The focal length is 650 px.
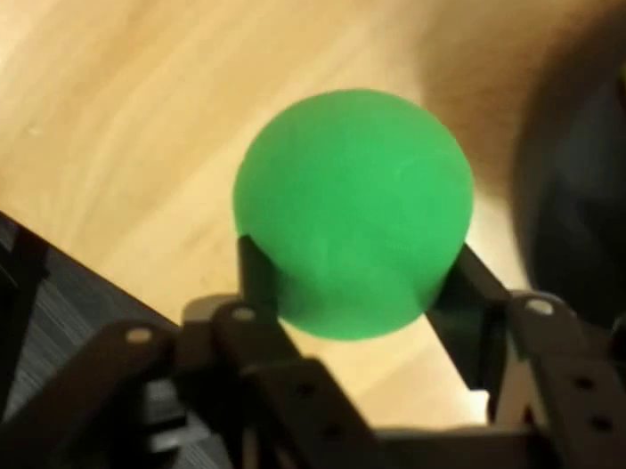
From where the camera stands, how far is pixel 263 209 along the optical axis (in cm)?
15.2

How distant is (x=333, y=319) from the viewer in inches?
6.08

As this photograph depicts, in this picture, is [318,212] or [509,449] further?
[318,212]

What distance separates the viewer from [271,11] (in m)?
0.256

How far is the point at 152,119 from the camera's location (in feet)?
0.892

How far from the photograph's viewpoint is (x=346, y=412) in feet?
0.290

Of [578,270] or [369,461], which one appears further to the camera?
[578,270]

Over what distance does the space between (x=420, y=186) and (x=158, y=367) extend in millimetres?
70

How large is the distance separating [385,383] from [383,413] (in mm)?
22

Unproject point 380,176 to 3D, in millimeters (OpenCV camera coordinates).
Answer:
(14, -12, 145)

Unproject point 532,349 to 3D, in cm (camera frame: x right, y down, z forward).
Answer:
(3.6, 1.9, 11.1)

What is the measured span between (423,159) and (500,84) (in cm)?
15.4

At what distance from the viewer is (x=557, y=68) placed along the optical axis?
28.5 cm

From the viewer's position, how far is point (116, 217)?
0.291 meters

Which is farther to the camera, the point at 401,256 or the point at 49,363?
the point at 49,363

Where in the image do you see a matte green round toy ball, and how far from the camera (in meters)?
[354,198], 0.144 meters

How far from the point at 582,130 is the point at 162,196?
184 millimetres

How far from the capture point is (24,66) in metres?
0.255
